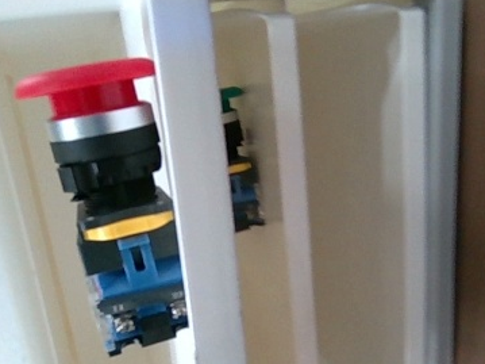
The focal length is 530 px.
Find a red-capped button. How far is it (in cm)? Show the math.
Position in the image: (83, 89)
Endpoints: (81, 65), (91, 114)
Size in pixels = sqrt((91 - 81)**2 + (114 - 65)**2) = 50 px
Actual size ~ 1.2 cm
Depth = focal length * actual size / size in pixels = 530 * 1.2 / 50 = 12.7 cm
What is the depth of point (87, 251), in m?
0.14
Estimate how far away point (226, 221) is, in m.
0.11
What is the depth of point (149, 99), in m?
0.15
